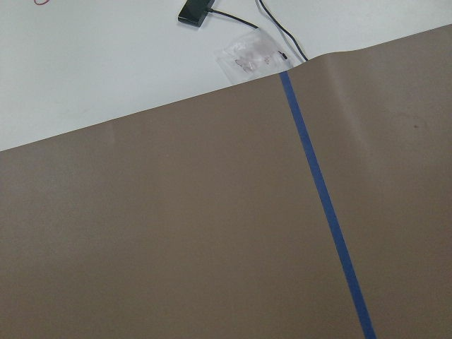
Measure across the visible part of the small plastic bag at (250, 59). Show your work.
Physical size ≈ 10.1 cm
Endpoints: (225, 73), (278, 45)
Apparent size = √((278 - 225)² + (73 - 45)²) = 60 px
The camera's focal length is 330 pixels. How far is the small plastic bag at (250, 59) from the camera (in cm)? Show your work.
Distance from the camera = focal length × physical size / apparent size = 330 × 10.1 / 60 = 55.5 cm
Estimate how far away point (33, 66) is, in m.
0.621
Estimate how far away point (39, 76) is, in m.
0.610
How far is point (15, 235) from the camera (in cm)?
41.0
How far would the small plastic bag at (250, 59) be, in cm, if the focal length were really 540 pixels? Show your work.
Distance from the camera = focal length × physical size / apparent size = 540 × 10.1 / 60 = 90.9 cm
